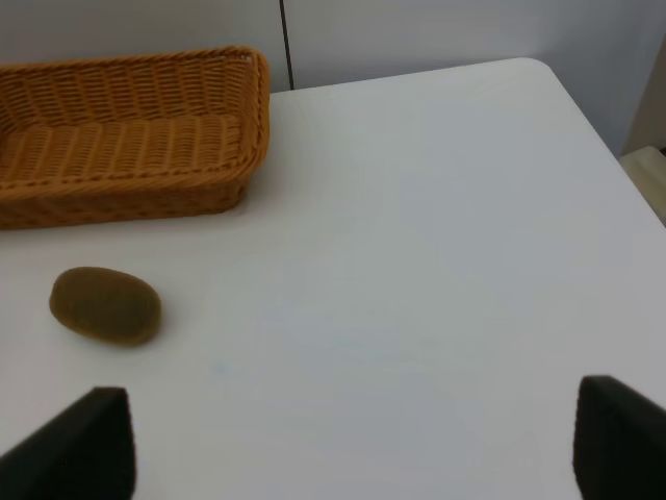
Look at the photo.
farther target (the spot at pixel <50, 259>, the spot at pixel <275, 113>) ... the spot at pixel <275, 113>
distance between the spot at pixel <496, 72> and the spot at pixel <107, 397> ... 645 millimetres
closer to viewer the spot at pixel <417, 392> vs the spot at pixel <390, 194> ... the spot at pixel <417, 392>
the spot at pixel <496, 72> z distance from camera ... 677 millimetres
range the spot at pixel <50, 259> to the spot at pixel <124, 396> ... 454 millimetres
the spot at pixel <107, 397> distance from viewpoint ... 110 millimetres
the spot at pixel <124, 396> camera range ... 115 millimetres
